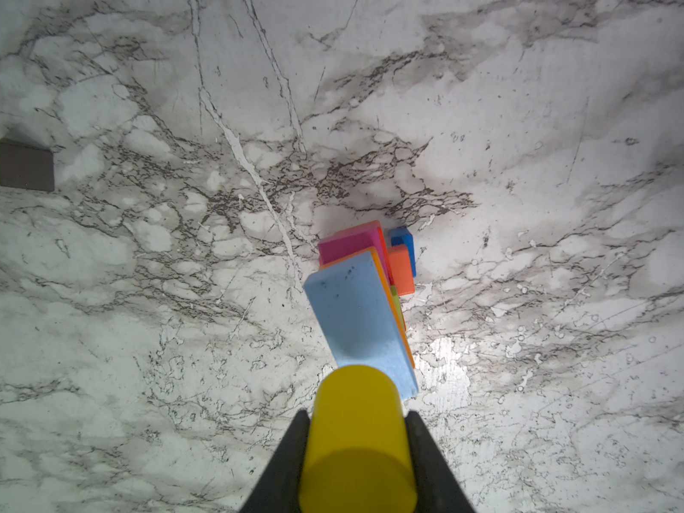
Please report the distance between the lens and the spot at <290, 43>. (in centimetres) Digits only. 20.2
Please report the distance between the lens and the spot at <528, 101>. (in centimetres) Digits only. 19.6
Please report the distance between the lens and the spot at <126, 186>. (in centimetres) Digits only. 23.5
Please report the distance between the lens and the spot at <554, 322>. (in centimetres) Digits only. 23.0
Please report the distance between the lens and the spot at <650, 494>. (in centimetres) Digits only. 26.1
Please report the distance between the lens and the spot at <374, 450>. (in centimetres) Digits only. 6.8
